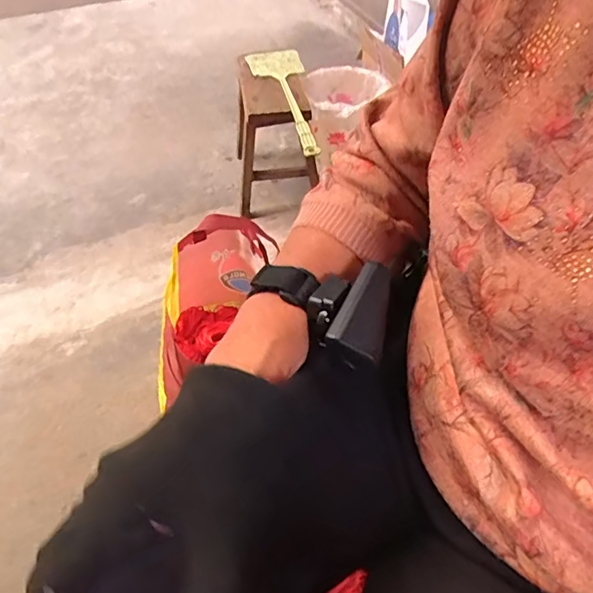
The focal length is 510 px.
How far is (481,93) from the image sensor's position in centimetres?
24.6

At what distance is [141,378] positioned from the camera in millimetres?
964

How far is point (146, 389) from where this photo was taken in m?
0.944

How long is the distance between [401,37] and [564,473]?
3.975ft

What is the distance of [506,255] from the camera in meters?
0.239

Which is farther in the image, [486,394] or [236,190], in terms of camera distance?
[236,190]

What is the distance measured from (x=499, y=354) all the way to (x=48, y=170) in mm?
1478

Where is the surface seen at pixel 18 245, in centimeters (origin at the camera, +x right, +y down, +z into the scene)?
(-68.2, -12.5, 125.5)

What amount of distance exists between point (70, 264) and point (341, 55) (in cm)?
121.5

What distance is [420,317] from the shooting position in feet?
1.131

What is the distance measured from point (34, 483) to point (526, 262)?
83.4 centimetres

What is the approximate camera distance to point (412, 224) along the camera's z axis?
14.53 inches

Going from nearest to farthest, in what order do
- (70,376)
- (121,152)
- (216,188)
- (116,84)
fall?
(70,376), (216,188), (121,152), (116,84)

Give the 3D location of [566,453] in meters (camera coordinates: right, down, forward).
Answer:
(0.130, 0.075, 0.246)

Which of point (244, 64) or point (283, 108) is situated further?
point (244, 64)

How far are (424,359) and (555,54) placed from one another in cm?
18.3

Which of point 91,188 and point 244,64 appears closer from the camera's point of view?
point 244,64

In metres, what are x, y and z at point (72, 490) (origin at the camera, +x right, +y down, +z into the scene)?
(-0.348, 0.301, 0.792)

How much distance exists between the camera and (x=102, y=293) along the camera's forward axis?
114.0 cm

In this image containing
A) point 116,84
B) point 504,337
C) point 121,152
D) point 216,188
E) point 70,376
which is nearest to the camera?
point 504,337

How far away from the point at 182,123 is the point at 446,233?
55.92 inches

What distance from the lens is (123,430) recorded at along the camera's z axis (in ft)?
2.910

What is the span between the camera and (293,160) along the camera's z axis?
1.415 meters
